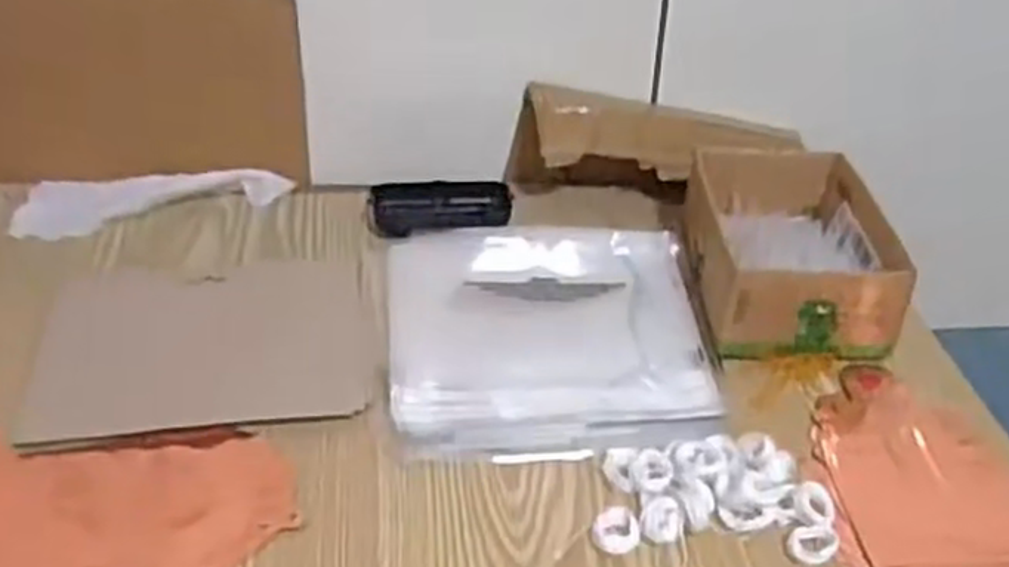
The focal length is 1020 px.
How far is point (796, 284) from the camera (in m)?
0.721
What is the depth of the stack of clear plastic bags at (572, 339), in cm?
70.1
